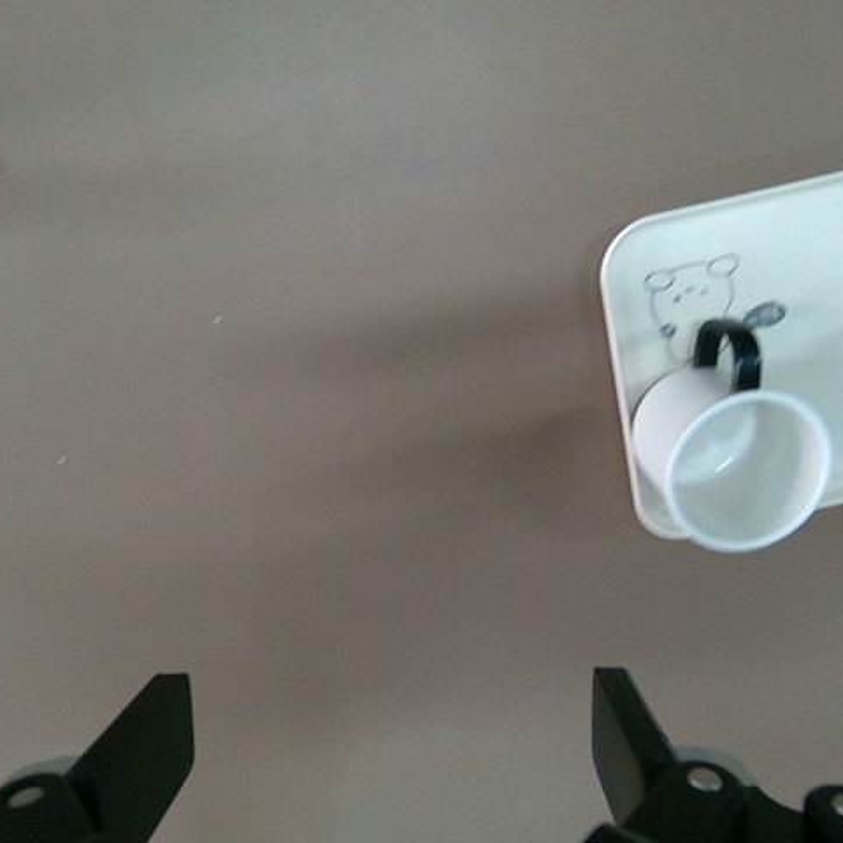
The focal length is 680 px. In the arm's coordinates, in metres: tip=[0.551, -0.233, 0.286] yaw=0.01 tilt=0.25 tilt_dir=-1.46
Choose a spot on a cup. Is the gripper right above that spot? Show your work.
Cup: pixel (736, 457)
Where the gripper would land: (409, 377)
Gap right in the image ~ 0.221 m
Gap up in the image ~ -0.063 m
Image right, in the arm's axes = (cos(yaw), sin(yaw)) = (cos(0.01), sin(0.01)) = (1.000, 0.010)
Image up, in the arm's axes = (-sin(yaw), cos(yaw)) = (-0.010, 1.000)
Move = gap right * image right + gap up * image up = 0.221 * (1.000, 0.010) + (-0.063) * (-0.010, 1.000) = (0.222, -0.061) m
New position = tip + move = (0.551, -0.233) + (0.222, -0.061) = (0.773, -0.294) m
Distance to move = sqrt(0.222**2 + (-0.061)**2) = 0.230 m
Lined up (within 0.02 m)? 0.230 >= 0.02, so no
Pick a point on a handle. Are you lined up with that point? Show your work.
Handle: pixel (743, 346)
Where the gripper would land: (409, 377)
Gap right in the image ~ 0.183 m
Gap up in the image ~ 0.029 m
Image right, in the arm's axes = (cos(yaw), sin(yaw)) = (cos(0.01), sin(0.01)) = (1.000, 0.010)
Image up, in the arm's axes = (-sin(yaw), cos(yaw)) = (-0.010, 1.000)
Move = gap right * image right + gap up * image up = 0.183 * (1.000, 0.010) + 0.029 * (-0.010, 1.000) = (0.183, 0.031) m
New position = tip + move = (0.551, -0.233) + (0.183, 0.031) = (0.734, -0.202) m
Distance to move = sqrt(0.183**2 + 0.031**2) = 0.186 m
Lined up (within 0.02 m)? 0.186 >= 0.02, so no
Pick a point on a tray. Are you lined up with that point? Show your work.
Tray: pixel (833, 262)
Where the gripper would land: (409, 377)
Gap right in the image ~ 0.269 m
Gap up in the image ~ 0.066 m
Image right, in the arm's axes = (cos(yaw), sin(yaw)) = (cos(0.01), sin(0.01)) = (1.000, 0.010)
Image up, in the arm's axes = (-sin(yaw), cos(yaw)) = (-0.010, 1.000)
Move = gap right * image right + gap up * image up = 0.269 * (1.000, 0.010) + 0.066 * (-0.010, 1.000) = (0.268, 0.069) m
New position = tip + move = (0.551, -0.233) + (0.268, 0.069) = (0.819, -0.164) m
Distance to move = sqrt(0.268**2 + 0.069**2) = 0.277 m
Lined up (within 0.02 m)? 0.277 >= 0.02, so no
